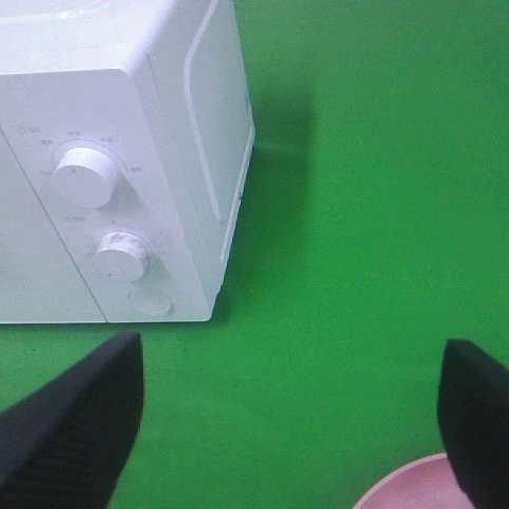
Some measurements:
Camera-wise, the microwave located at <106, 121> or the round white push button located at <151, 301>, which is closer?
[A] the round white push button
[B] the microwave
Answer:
B
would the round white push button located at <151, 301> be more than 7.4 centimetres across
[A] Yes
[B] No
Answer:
B
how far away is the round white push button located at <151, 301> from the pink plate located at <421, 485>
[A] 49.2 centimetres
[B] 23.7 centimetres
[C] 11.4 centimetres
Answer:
B
